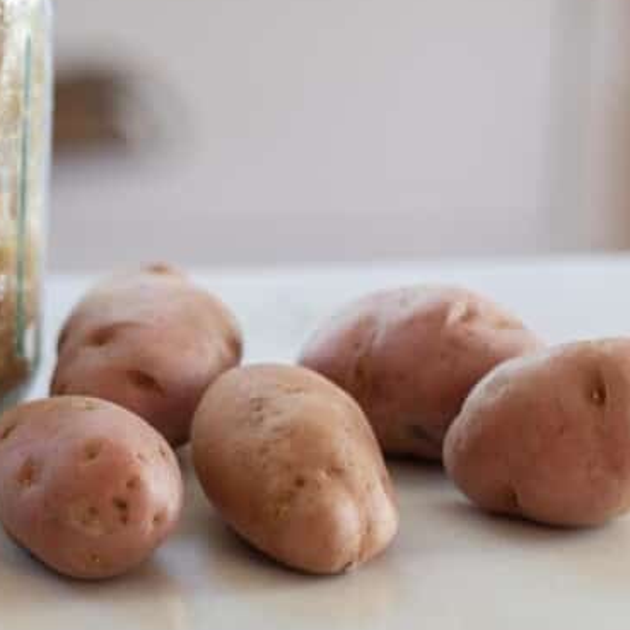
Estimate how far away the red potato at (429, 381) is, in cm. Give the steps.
Opposite edges: (508, 311), (386, 455)
Actual size ≈ 5.1 cm
Size in the image = √((508 - 386)² + (455 - 311)²) = 189 px
Focal length ≈ 3760 px
Distance from the camera = focal length · actual size / size in the image = 3760 · 5.1 / 189 = 101.5 cm
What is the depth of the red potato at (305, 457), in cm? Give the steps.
Opposite edges: (295, 364), (296, 572)
Actual size ≈ 5.2 cm
Size in the image = √((296 - 295)² + (572 - 364)²) = 208 px
Distance from the camera = focal length · actual size / size in the image = 3760 · 5.2 / 208 = 94.0 cm
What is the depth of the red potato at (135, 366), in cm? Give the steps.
Opposite edges: (83, 295), (239, 364)
Actual size ≈ 4.6 cm
Size in the image = √((239 - 83)² + (364 - 295)²) = 171 px
Distance from the camera = focal length · actual size / size in the image = 3760 · 4.6 / 171 = 101.1 cm
